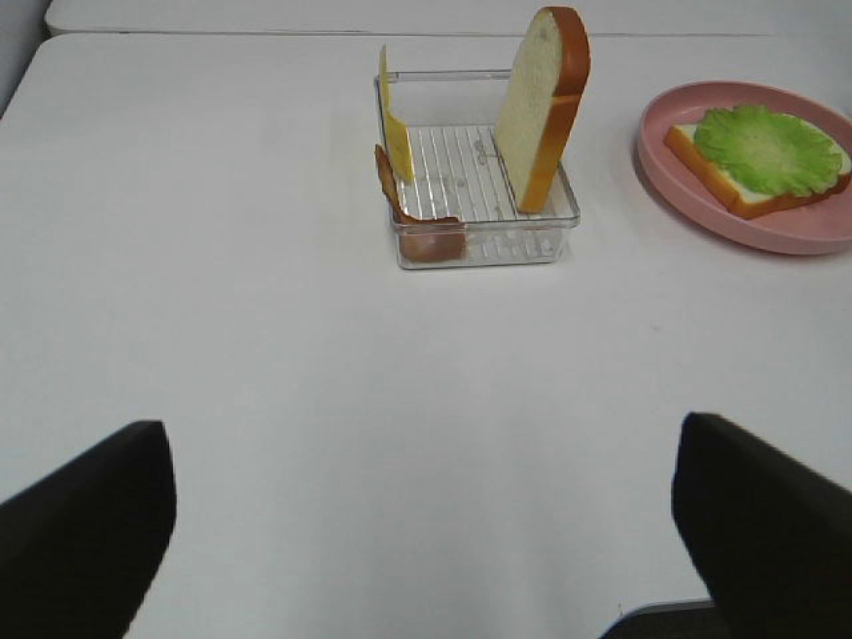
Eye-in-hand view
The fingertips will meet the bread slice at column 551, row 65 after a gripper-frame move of 9.4 centimetres right, 5.6 centimetres up and 38.0 centimetres forward.
